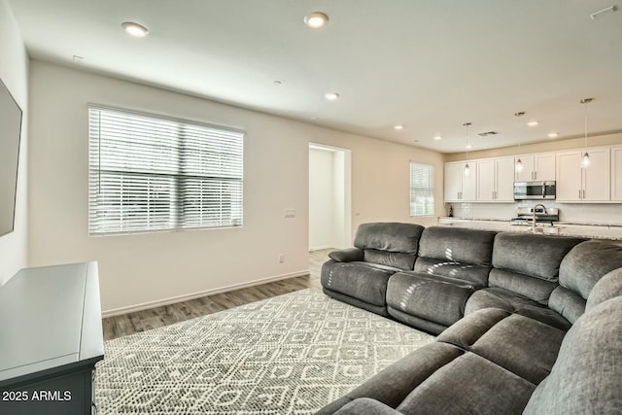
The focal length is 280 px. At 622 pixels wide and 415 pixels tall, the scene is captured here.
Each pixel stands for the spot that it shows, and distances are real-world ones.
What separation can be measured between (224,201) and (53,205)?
180cm

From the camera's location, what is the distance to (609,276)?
150 centimetres

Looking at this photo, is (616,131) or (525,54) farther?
(616,131)

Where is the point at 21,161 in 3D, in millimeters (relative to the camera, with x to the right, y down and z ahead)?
(-2542, -402, 2480)

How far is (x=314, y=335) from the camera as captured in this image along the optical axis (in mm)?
2602

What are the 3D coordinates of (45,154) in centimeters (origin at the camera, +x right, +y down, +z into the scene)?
(-264, -53, 280)

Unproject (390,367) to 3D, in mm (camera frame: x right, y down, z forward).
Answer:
(375, 760, 1337)

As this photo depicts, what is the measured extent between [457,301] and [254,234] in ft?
9.38

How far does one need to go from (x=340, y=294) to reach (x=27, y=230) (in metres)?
3.26

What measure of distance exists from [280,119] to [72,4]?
2.87 m

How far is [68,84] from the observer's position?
2.90 m

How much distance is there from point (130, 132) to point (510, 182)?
764 cm

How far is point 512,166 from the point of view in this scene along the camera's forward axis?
665cm

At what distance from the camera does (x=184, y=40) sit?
241 centimetres

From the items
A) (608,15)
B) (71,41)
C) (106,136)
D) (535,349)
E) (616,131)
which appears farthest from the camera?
(616,131)

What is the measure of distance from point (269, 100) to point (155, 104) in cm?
140

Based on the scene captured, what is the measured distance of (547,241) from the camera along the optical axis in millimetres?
2414

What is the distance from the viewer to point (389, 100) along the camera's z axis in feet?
12.7

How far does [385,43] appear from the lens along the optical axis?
2443 millimetres

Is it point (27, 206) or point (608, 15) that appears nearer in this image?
point (608, 15)

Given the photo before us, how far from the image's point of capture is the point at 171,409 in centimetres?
168

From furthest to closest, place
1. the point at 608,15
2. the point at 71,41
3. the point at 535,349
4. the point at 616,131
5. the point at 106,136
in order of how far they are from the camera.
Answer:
the point at 616,131, the point at 106,136, the point at 71,41, the point at 608,15, the point at 535,349

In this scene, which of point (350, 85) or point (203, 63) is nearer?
point (203, 63)
